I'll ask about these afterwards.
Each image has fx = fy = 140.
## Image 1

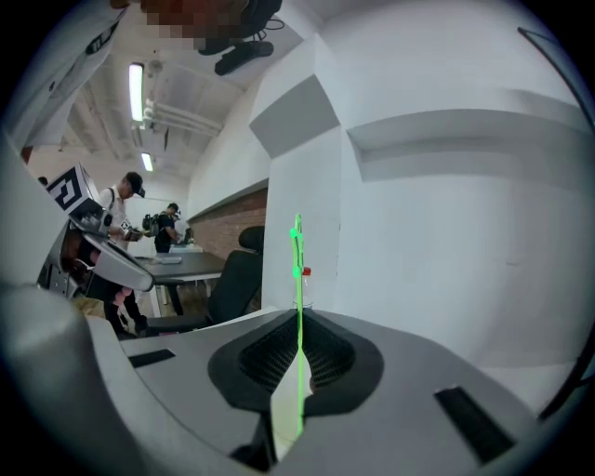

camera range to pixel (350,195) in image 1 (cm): 42.9
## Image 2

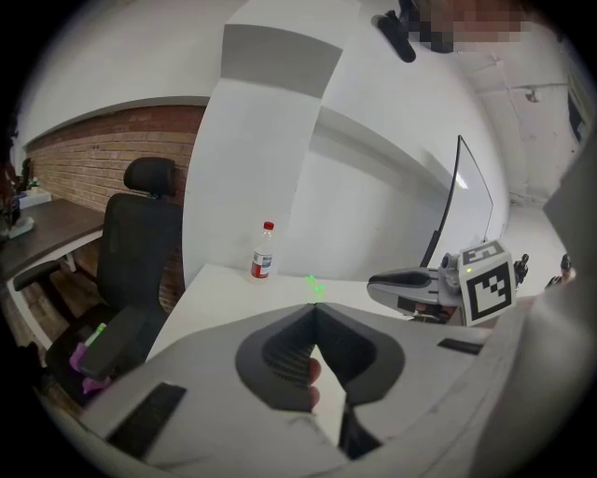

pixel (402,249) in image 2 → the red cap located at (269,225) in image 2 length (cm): 94.5
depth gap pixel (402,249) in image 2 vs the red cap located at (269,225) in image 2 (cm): 45.5
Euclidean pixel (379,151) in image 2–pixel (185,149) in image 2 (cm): 98.7
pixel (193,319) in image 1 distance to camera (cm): 42.4
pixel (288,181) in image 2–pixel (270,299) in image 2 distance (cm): 40.3
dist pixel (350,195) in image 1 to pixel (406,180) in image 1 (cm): 22.2
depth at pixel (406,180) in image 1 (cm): 40.4
